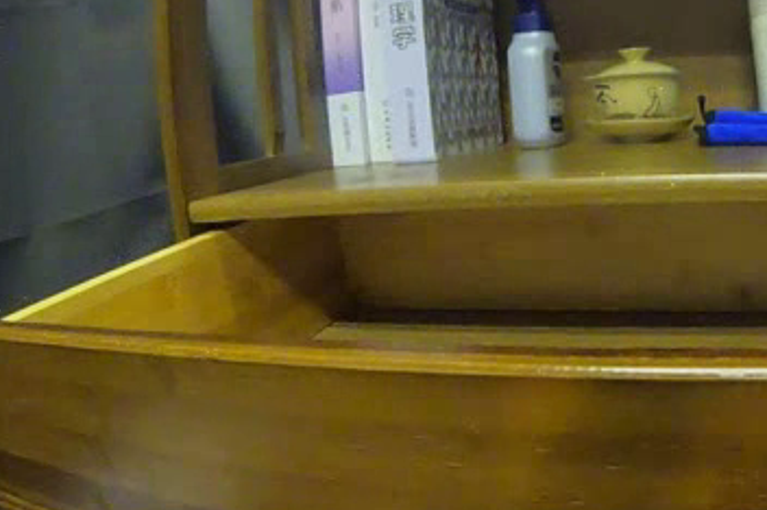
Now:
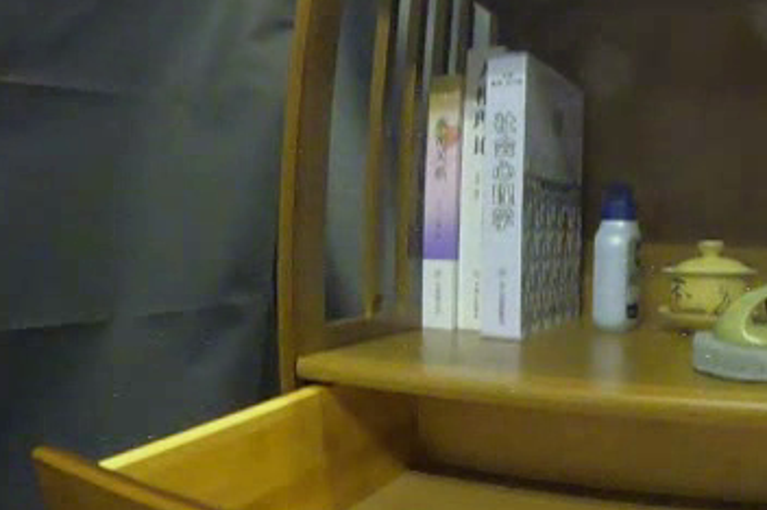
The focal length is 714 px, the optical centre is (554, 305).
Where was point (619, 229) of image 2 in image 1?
[534, 41]
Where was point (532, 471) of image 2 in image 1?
[470, 304]
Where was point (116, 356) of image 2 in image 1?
[37, 269]
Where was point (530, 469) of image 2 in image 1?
[467, 302]
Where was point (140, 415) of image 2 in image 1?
hidden
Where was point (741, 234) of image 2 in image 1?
[667, 46]
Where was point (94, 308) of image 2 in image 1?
[15, 223]
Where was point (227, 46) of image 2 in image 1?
out of view
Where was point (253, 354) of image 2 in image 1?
hidden
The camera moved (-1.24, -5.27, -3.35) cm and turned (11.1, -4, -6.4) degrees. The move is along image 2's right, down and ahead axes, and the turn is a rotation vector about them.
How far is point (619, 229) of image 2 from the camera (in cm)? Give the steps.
In image 1: (534, 41)
Lens distortion: too large to triangulate
Estimated depth ≈ 58.0 cm
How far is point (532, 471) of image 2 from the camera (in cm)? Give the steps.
In image 1: (470, 304)
Lens distortion: too large to triangulate
Estimated depth ≈ 51.4 cm
